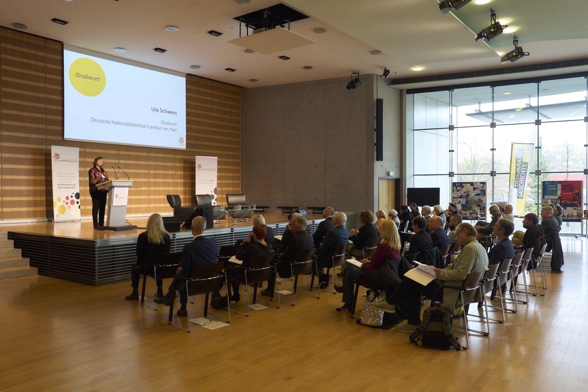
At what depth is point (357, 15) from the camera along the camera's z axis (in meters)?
7.14

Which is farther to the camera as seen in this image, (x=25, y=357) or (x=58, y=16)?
(x=58, y=16)

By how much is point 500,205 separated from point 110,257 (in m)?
8.15

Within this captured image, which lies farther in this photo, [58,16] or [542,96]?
[542,96]

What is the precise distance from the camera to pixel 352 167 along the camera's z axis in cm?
1438

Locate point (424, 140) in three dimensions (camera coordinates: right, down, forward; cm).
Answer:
(455, -194, 1527)

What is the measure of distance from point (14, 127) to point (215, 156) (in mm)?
6223

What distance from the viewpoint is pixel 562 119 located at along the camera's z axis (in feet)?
43.6

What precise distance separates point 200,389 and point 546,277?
23.1ft

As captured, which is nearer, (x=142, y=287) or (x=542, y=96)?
(x=142, y=287)

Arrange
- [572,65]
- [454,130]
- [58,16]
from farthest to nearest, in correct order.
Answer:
[454,130], [572,65], [58,16]

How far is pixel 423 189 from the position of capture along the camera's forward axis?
48.3 ft

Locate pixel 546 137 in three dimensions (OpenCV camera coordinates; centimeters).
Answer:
(780, -179, 1347)

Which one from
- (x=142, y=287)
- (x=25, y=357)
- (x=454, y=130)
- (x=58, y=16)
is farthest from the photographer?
(x=454, y=130)

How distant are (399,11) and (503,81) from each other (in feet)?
27.8

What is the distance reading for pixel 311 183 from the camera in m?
15.1

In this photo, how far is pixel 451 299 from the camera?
4.51 meters

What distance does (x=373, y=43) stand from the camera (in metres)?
8.81

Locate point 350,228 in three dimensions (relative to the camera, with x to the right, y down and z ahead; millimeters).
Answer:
(1825, 1035, 14055)

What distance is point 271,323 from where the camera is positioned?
518 centimetres

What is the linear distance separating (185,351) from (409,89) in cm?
1322

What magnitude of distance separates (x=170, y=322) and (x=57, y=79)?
8748 millimetres

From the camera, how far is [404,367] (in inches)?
153
